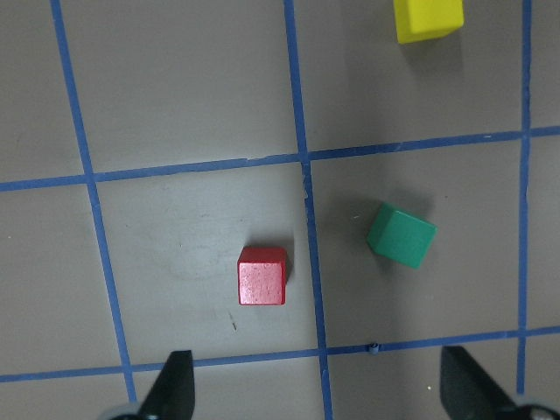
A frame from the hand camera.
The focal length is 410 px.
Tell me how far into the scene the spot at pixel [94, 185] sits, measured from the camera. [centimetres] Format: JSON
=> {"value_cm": 45.2}
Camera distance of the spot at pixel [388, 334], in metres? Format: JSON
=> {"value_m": 0.489}
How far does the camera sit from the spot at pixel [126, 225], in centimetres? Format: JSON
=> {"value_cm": 46.2}
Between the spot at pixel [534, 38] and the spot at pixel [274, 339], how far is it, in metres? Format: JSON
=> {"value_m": 0.437}
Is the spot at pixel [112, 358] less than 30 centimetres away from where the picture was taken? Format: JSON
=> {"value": false}
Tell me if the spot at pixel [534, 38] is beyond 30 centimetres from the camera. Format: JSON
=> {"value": true}
